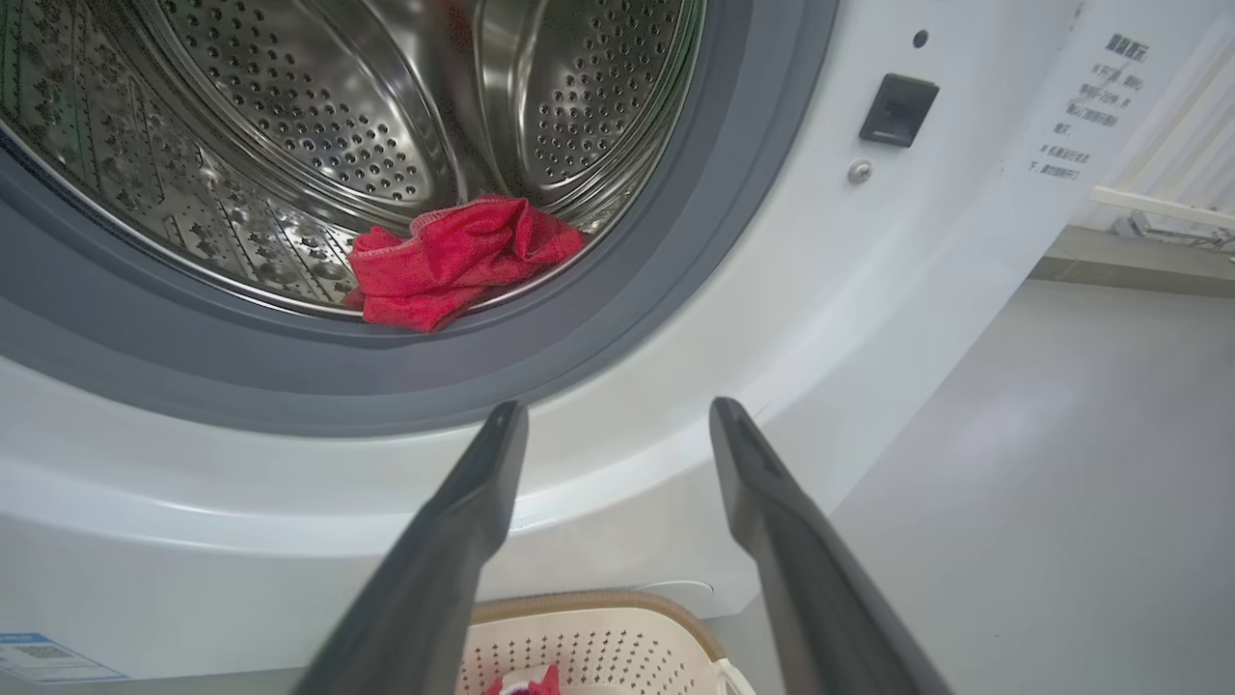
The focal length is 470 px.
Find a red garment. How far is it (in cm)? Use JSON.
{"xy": [452, 259], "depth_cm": 24.0}
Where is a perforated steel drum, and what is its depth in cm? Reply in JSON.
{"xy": [318, 125], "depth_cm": 43.7}
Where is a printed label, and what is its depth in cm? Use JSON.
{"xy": [1091, 106], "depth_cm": 14.8}
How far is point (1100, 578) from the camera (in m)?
0.551
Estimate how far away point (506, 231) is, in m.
0.259
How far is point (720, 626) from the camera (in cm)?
44.2
